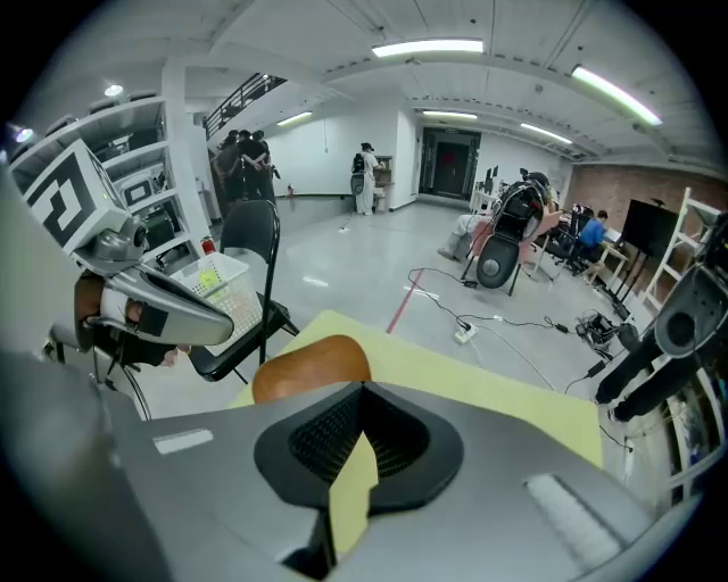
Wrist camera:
**Question:** Say which is nearer to the lens: the spot at column 340, row 365 or the spot at column 284, row 338.
**Answer:** the spot at column 340, row 365

**Question:** How far apart are the spot at column 275, row 339 and the spot at column 284, row 338 in real space, point to point?
**Answer:** about 0.06 metres

**Question:** Give the depth of the spot at column 474, row 307 relative to the camera.
**Answer:** about 1.22 metres

**Question:** Say the depth of the spot at column 271, row 169.
**Answer:** about 2.74 metres

**Question:** When you look at this photo, can you tell me which of the two, the spot at column 329, row 256 or the spot at column 294, row 151, is positioned farther away from the camera that took it?
**Answer:** the spot at column 294, row 151

